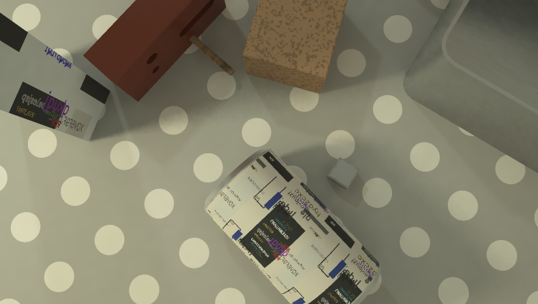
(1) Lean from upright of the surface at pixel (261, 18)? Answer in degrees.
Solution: About 90°.
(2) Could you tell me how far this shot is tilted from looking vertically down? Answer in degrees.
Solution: About 6°.
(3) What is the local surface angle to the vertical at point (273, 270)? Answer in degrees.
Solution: About 43°.
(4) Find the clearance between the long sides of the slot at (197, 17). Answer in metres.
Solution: About 0.010m.
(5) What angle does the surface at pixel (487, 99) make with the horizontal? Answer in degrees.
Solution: About 90°.
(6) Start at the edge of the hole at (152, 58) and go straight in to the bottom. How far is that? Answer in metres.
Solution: About 0.004m.
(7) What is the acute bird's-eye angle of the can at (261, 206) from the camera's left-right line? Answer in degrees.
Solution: About 47°.
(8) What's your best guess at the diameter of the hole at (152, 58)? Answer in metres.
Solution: About 0.011m.
